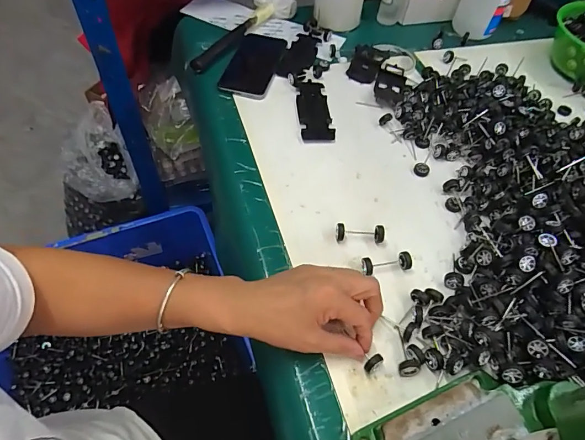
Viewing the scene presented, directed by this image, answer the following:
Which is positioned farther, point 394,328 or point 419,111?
point 419,111

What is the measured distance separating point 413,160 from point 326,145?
0.123 metres

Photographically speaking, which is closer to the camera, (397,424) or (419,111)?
(397,424)

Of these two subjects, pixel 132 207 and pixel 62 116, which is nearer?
pixel 132 207

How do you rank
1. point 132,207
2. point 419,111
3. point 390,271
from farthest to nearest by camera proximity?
point 132,207, point 419,111, point 390,271

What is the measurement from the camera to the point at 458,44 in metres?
0.737

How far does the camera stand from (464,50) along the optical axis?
0.725 m

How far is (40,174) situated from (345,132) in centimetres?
140.2

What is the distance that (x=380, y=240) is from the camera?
0.447m

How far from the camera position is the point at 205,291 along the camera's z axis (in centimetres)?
34.7

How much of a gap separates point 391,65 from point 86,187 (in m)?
0.915

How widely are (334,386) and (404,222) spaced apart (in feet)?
0.703

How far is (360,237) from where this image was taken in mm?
454

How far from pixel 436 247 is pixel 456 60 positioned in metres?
0.400

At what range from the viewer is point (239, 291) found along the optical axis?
347 millimetres

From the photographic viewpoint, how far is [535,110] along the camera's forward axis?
0.559 m

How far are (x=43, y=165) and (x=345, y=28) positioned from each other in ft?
4.354

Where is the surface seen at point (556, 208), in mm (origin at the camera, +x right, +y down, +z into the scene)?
(291, -12, 427)

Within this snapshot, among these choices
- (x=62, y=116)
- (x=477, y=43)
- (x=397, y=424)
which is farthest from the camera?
(x=62, y=116)

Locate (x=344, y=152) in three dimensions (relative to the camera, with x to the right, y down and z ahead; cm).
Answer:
(7.1, -9.3, 53.4)

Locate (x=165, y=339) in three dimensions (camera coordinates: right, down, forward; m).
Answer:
(-0.312, 0.291, 0.949)

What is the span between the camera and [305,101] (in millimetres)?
581

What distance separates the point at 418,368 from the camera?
362mm
